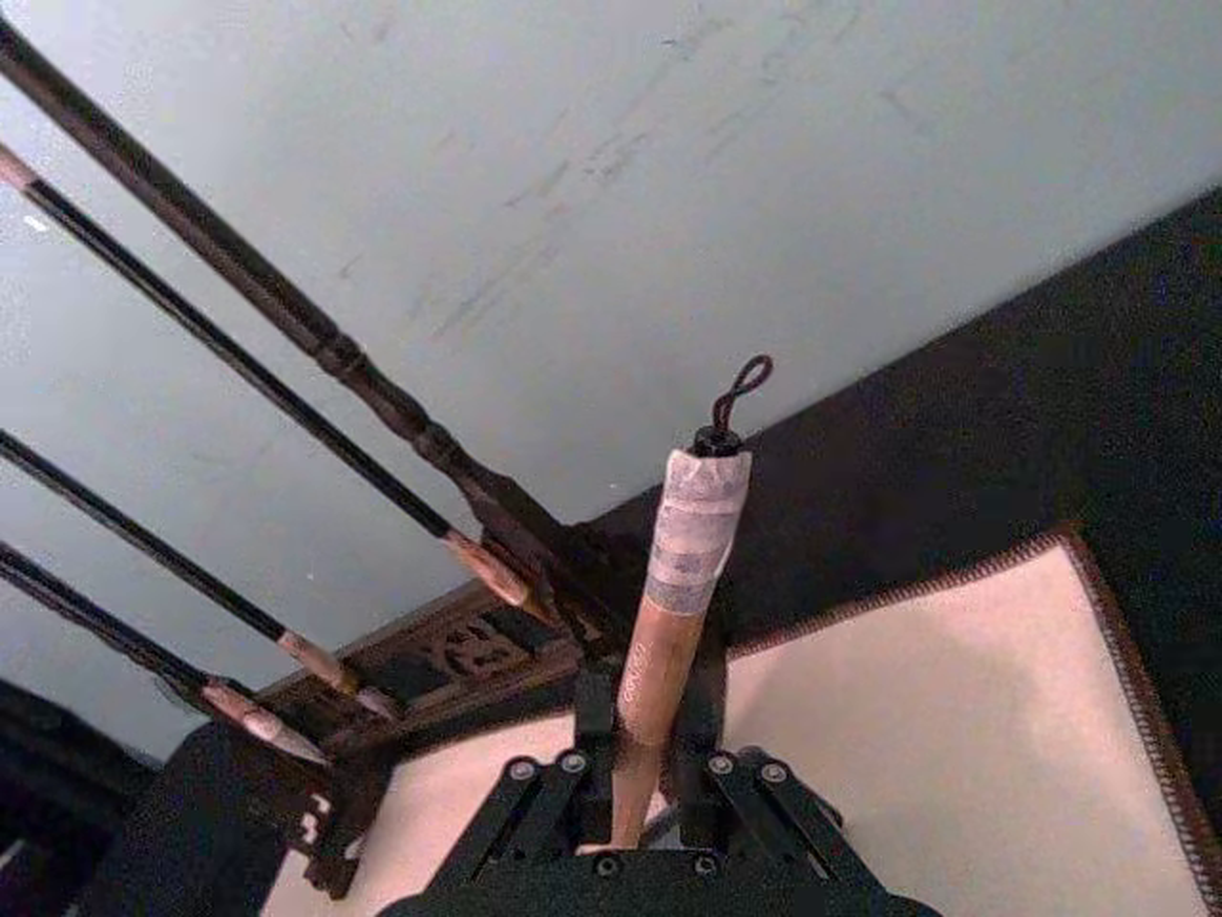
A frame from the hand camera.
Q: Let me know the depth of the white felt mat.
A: 225 mm
